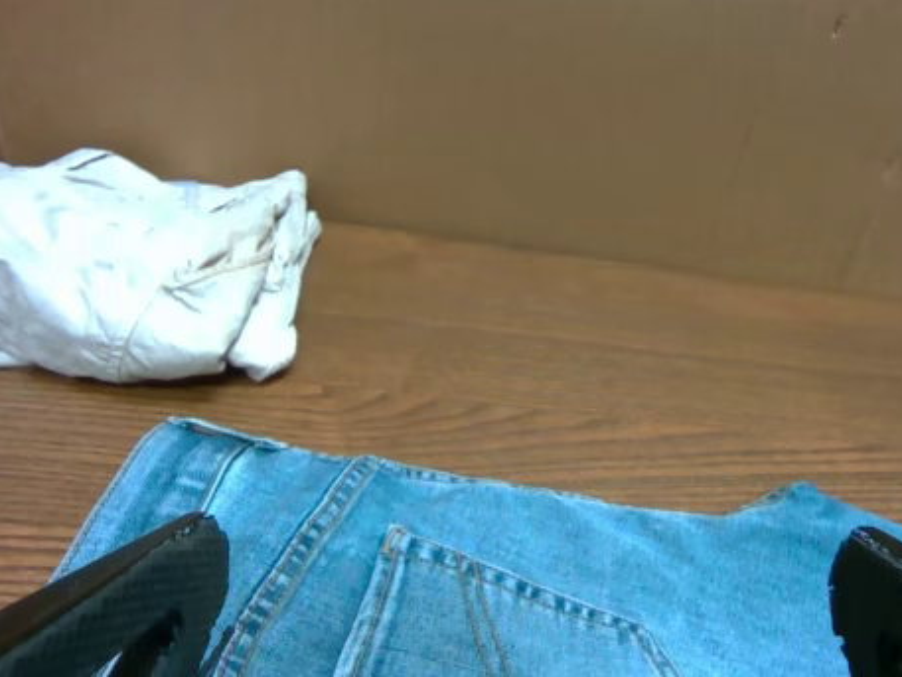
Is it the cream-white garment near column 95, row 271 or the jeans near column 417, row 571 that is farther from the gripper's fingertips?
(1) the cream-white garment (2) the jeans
(1) the cream-white garment

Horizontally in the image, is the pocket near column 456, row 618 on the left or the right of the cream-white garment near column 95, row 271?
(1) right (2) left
(1) right

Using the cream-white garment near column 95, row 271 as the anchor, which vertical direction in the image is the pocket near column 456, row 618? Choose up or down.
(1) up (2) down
(2) down

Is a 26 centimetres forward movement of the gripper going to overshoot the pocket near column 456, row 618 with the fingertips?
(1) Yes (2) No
(1) Yes

